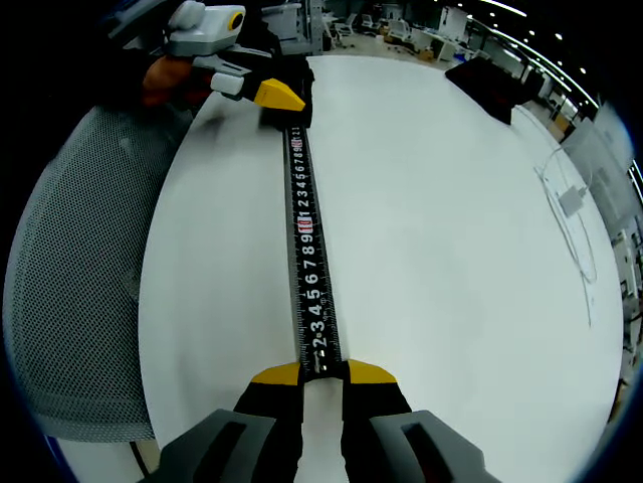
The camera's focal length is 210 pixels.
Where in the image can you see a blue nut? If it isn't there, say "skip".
skip
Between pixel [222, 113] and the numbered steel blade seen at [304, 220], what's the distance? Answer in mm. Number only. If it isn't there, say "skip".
265
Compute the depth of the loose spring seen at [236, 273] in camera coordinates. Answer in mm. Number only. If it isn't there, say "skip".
skip
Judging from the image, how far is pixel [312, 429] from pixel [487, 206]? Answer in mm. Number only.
256
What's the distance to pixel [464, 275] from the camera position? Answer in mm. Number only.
147
